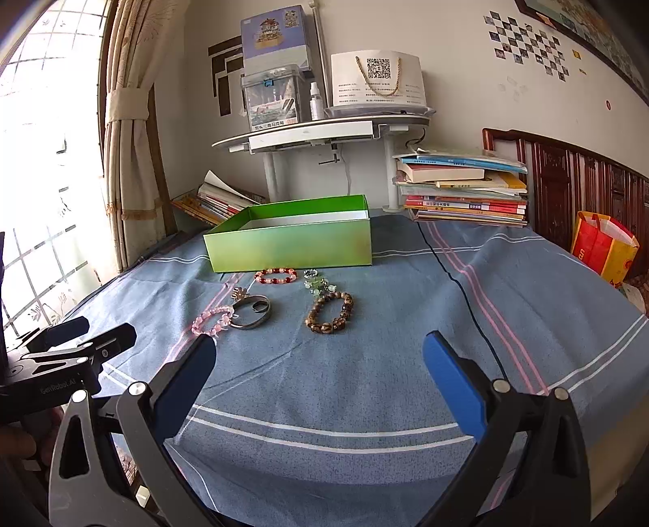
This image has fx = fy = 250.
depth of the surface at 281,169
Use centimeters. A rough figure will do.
Roughly 73 centimeters.
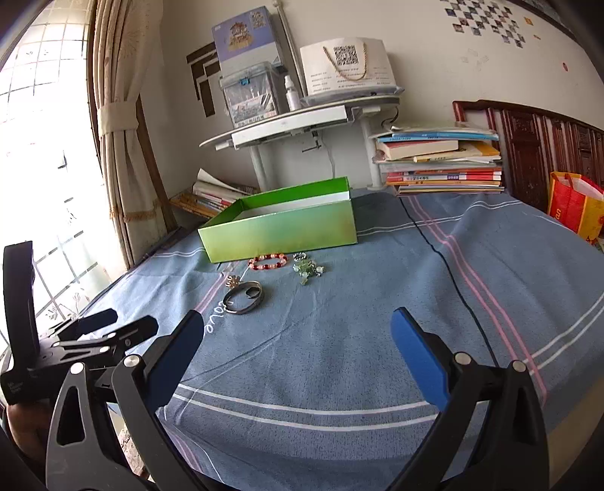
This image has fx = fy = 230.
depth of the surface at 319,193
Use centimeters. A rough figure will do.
Roughly 53 centimeters.
